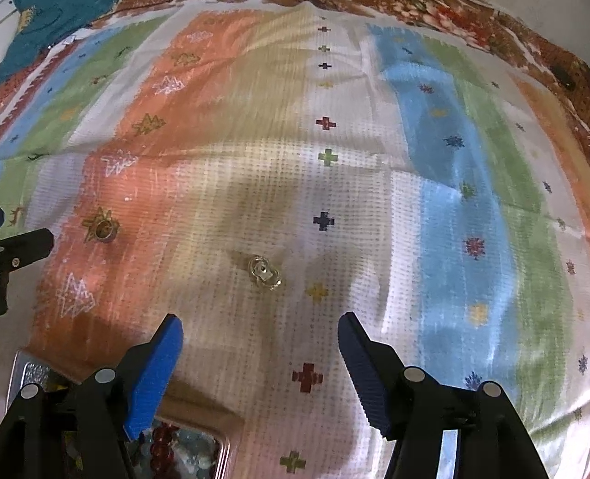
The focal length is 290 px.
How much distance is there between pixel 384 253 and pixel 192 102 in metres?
0.25

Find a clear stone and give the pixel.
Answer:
[264,271]

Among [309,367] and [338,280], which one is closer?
[309,367]

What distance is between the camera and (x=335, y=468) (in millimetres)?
133

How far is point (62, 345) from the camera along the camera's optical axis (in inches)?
6.20

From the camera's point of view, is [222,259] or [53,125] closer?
[222,259]

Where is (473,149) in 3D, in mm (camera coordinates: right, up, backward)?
(205, 102, -265)

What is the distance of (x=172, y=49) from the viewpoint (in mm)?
325

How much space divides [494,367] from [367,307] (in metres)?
0.13

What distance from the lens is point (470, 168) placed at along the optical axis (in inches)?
9.87

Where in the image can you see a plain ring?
[104,228]

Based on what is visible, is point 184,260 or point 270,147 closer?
point 184,260

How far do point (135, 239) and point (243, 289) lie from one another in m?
0.10

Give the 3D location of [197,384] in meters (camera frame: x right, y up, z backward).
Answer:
(-0.064, -0.097, -0.165)

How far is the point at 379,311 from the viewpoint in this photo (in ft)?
0.62

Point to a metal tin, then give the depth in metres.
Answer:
(218,465), 0.092 metres

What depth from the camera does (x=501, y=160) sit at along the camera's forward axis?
0.899ft

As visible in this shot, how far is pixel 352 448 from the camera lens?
0.14 m

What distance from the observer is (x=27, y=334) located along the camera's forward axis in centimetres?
14.9

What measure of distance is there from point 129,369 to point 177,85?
32.8cm
